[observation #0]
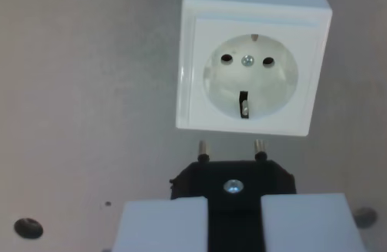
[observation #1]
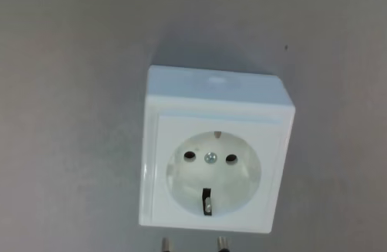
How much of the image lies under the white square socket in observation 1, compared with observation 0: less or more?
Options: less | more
less
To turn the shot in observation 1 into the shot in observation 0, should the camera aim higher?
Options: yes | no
no
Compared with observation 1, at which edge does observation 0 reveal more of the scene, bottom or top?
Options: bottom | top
bottom
